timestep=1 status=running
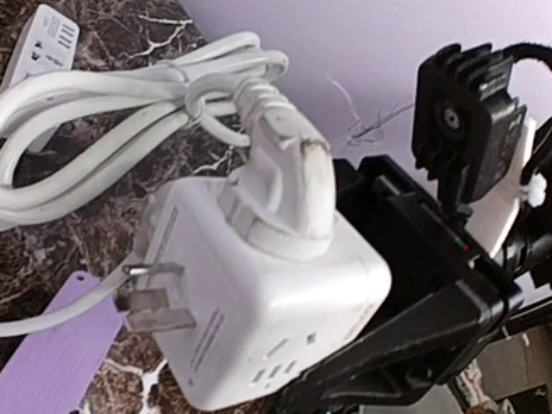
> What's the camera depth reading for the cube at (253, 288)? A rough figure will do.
12cm
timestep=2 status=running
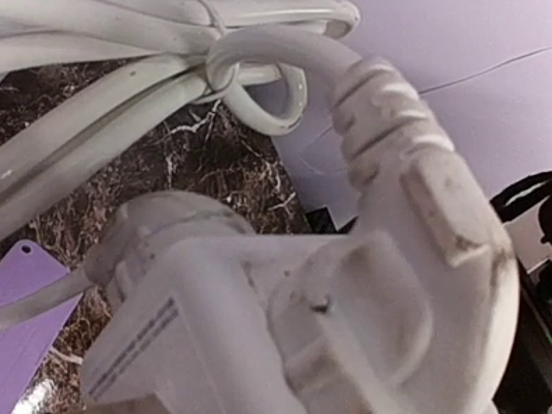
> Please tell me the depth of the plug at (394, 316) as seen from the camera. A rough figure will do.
6cm
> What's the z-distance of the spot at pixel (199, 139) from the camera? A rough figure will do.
49cm
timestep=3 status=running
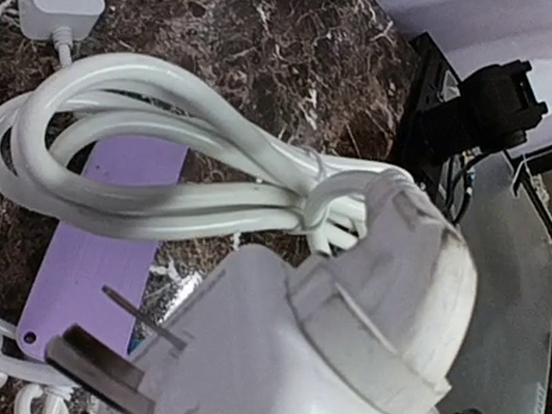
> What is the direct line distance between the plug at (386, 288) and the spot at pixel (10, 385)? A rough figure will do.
22cm
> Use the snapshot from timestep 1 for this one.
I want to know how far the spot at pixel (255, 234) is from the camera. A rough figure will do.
12cm
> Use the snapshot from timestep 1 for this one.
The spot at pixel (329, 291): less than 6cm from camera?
no
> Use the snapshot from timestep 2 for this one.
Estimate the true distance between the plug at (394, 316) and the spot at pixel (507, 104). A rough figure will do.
65cm
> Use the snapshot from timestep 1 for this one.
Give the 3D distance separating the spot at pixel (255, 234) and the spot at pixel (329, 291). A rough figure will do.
3cm
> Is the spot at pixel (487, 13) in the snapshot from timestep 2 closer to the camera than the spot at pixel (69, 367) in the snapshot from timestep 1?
no
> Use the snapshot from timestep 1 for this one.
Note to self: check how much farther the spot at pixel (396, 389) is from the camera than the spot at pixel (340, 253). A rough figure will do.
5cm
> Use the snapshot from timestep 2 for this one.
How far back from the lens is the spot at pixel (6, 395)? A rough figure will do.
19cm
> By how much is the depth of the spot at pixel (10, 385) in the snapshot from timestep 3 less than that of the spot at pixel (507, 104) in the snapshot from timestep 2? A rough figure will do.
39cm
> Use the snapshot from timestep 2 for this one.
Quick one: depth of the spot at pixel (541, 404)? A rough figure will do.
11cm
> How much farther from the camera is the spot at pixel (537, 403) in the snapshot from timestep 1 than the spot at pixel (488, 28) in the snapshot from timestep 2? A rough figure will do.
250cm
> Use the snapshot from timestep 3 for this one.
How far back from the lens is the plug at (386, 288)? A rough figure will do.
7cm
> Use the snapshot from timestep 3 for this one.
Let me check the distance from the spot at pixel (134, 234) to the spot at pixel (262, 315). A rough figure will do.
6cm
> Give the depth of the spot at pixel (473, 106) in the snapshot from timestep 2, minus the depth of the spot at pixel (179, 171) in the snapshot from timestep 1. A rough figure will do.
11cm
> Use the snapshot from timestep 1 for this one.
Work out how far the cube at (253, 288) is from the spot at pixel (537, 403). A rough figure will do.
383cm
